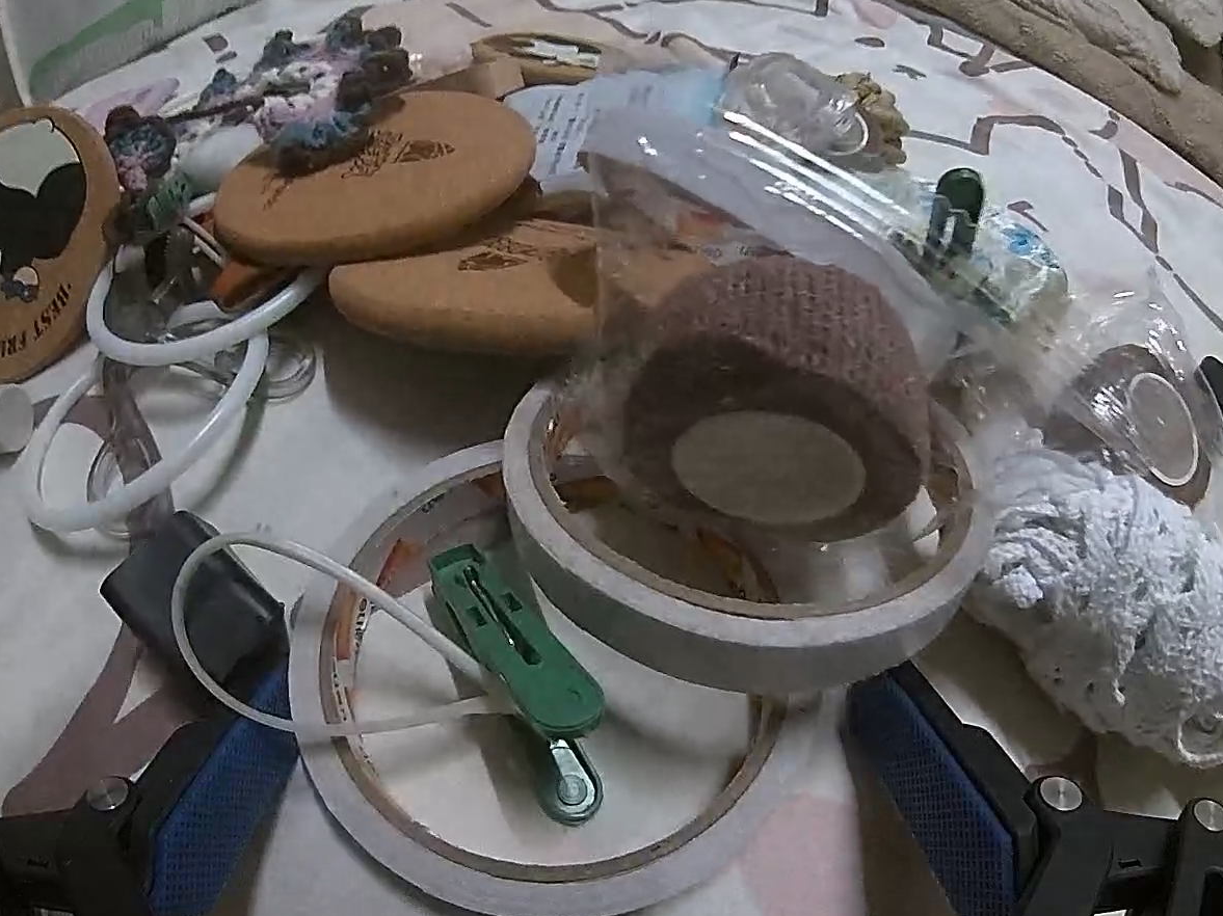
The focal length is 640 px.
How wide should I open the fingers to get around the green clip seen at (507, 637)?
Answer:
0.011 m
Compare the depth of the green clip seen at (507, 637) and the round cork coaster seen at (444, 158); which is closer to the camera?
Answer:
the green clip
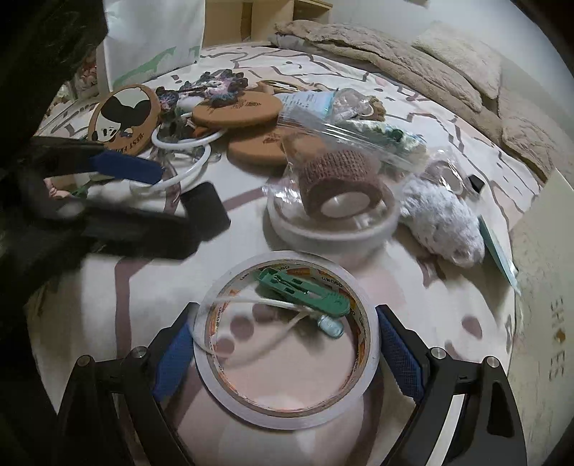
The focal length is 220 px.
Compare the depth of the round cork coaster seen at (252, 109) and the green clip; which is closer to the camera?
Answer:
the green clip
